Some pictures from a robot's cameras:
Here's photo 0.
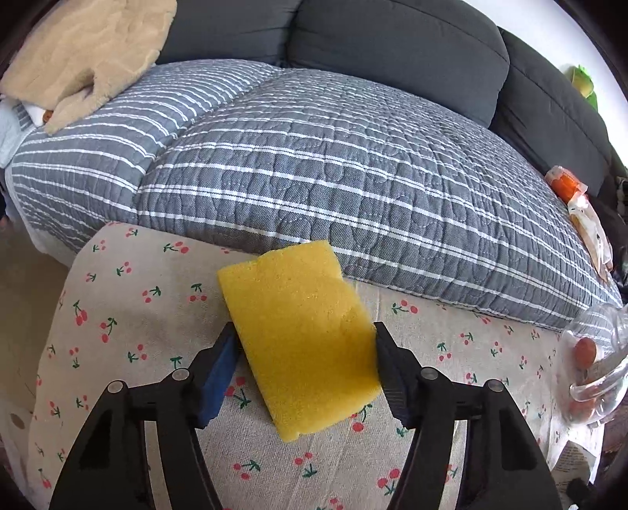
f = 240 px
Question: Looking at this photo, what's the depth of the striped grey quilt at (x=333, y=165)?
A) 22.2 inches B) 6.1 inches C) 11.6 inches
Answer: B

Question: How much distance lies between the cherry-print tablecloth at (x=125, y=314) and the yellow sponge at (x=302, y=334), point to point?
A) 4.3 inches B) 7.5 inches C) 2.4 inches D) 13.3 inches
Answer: A

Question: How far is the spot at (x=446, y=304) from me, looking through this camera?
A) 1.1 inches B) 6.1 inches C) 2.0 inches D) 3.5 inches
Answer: B

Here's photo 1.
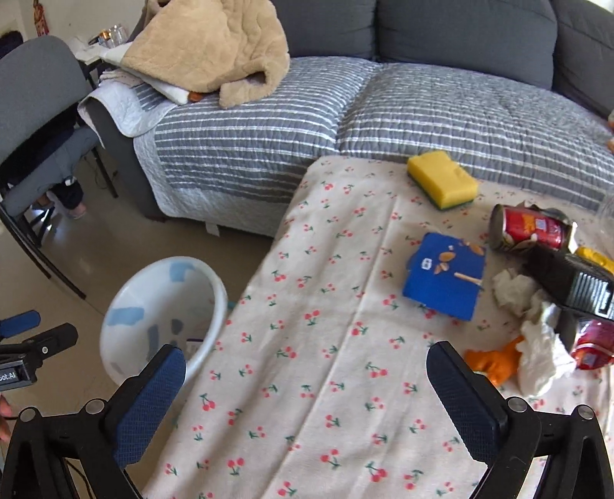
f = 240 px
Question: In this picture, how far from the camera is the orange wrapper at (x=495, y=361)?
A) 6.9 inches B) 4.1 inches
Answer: A

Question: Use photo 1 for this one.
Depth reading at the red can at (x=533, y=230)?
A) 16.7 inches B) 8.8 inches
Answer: B

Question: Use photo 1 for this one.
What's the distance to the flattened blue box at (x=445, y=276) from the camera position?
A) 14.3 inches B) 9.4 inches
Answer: B

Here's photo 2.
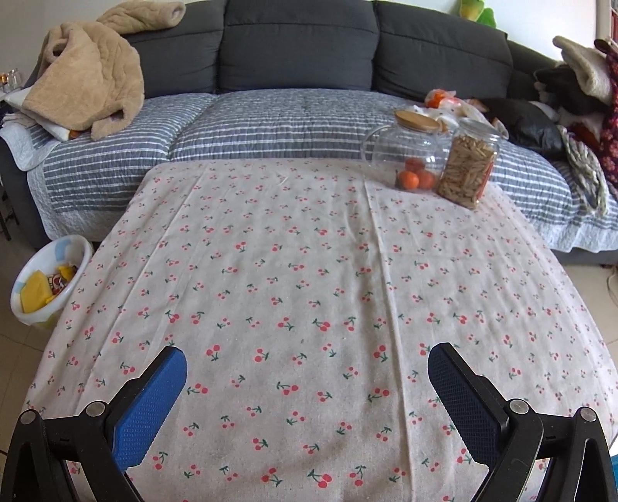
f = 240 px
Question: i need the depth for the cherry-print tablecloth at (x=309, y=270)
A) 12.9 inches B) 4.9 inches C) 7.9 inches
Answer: A

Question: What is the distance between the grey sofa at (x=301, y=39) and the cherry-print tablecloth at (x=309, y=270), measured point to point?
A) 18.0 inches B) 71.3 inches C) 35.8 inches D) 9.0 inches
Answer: C

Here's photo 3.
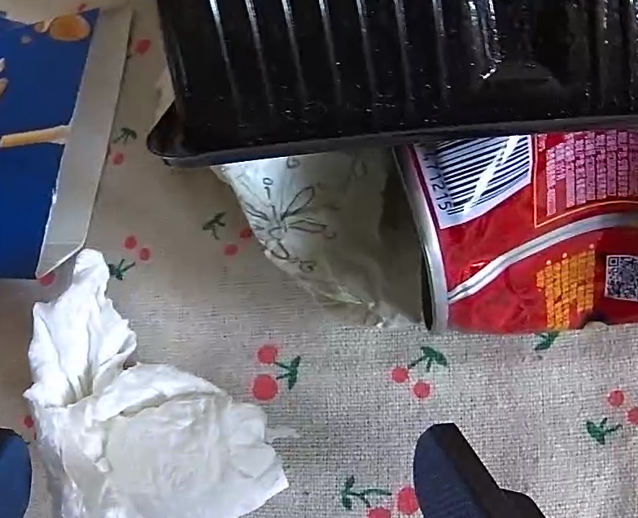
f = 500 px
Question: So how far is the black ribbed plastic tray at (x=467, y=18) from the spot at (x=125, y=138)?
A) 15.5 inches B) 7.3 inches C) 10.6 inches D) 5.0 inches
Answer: D

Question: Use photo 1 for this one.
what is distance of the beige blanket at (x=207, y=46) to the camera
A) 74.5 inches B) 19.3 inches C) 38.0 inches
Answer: B

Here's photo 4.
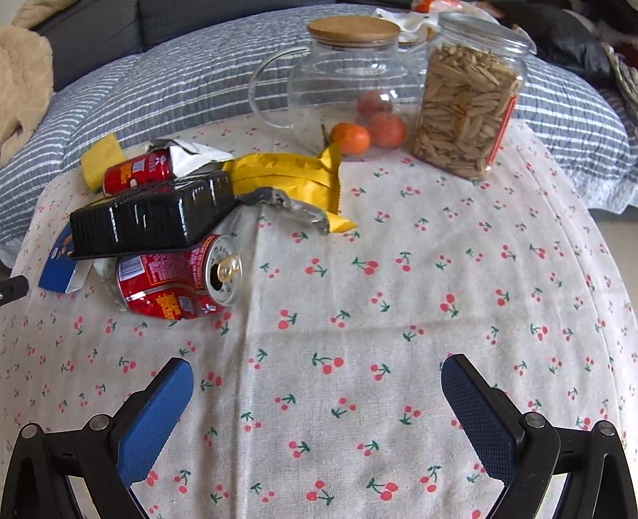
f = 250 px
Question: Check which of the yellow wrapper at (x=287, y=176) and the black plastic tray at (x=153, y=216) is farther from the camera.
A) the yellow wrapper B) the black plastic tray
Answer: A

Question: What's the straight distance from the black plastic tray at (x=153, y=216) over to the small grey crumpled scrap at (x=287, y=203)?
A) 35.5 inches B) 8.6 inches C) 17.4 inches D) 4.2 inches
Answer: D

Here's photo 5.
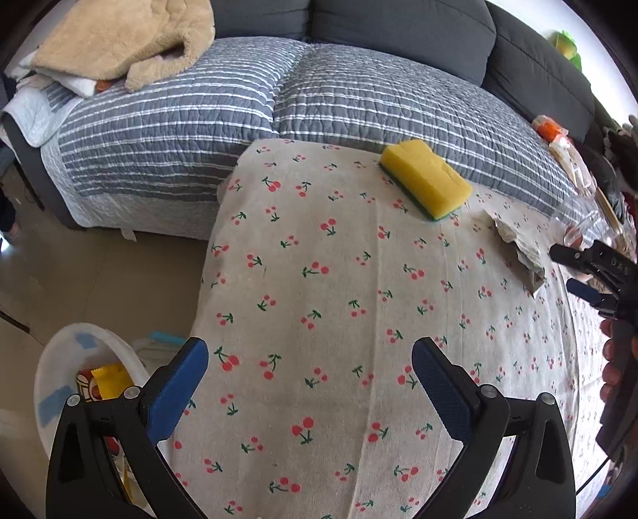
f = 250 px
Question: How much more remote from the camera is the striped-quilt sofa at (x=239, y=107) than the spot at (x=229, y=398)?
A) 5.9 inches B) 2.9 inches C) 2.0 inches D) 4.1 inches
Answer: D

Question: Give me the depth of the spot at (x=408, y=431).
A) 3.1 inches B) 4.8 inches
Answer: B

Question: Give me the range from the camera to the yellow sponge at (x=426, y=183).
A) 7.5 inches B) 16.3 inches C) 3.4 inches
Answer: A

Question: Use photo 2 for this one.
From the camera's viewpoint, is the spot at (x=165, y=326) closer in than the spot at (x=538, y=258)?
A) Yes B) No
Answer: A

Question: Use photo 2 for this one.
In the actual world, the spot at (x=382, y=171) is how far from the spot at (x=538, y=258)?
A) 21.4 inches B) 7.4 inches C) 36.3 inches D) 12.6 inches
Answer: D

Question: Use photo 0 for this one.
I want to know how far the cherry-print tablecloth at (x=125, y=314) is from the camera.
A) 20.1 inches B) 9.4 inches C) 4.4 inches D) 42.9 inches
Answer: C

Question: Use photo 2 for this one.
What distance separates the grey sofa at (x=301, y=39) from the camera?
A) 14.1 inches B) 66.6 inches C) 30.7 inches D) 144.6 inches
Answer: C

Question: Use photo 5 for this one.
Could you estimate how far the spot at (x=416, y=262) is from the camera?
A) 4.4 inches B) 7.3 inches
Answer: B

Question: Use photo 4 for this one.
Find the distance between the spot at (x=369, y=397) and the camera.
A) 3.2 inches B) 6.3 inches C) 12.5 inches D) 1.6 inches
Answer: B

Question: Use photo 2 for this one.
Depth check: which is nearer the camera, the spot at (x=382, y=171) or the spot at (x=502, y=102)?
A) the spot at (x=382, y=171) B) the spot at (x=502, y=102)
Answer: A

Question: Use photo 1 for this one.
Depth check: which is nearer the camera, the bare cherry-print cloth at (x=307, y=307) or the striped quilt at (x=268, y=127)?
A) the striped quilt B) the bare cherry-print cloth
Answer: B

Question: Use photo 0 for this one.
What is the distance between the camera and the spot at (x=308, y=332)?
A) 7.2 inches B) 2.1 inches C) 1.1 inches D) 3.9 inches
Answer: D

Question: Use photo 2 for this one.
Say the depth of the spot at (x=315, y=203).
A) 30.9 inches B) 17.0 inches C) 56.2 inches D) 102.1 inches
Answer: B

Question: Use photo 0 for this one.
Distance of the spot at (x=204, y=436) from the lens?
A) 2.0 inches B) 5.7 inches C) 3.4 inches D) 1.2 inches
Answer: C

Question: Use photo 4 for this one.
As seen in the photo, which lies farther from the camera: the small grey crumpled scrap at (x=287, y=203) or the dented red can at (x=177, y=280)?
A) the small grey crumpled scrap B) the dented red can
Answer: A

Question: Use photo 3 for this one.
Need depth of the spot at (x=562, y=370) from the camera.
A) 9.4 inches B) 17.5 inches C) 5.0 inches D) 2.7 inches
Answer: C

